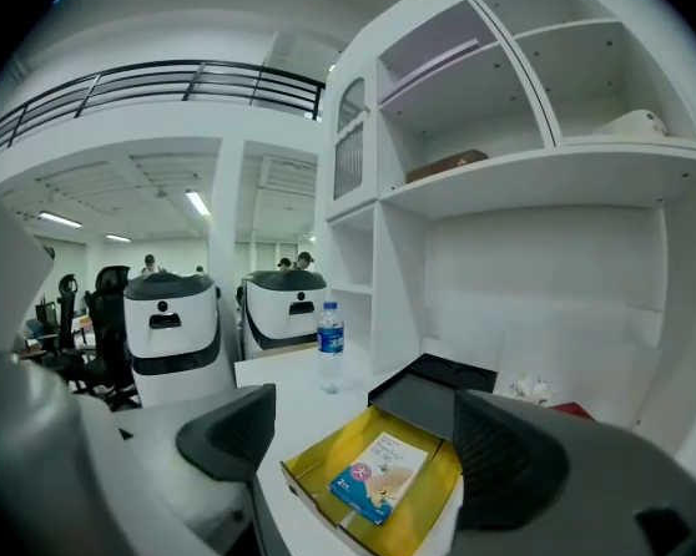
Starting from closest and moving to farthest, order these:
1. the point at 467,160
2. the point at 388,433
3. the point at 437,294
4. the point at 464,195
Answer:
the point at 388,433
the point at 467,160
the point at 464,195
the point at 437,294

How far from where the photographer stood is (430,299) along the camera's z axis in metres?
0.650

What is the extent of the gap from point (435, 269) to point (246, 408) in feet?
2.244

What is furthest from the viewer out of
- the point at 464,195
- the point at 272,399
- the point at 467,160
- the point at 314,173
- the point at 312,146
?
the point at 314,173

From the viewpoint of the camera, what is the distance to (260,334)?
1.042 metres

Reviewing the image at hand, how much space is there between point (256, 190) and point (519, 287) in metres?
3.624

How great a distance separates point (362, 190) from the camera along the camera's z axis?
0.524 meters

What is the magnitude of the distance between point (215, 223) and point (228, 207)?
191mm

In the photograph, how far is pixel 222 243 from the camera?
1.503 meters

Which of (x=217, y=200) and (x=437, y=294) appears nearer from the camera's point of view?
(x=437, y=294)

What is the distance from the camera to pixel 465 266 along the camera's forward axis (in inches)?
21.17

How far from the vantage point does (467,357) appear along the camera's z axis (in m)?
0.514

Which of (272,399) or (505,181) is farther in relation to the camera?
(505,181)

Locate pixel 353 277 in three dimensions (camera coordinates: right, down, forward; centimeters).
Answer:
(2.3, -0.3, 77.1)

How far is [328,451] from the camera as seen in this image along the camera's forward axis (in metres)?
0.234

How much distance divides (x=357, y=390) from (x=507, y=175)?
0.581 meters

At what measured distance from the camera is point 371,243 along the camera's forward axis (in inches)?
31.77

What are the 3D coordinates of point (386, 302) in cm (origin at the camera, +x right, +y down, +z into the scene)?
(10.6, 6.8, 51.0)

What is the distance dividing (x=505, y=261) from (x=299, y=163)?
9.318 feet

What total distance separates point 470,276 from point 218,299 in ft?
5.867

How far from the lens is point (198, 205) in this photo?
2719mm

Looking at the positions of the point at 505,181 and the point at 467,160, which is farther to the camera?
the point at 467,160

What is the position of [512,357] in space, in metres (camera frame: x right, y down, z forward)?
(0.464, 0.222, 0.391)
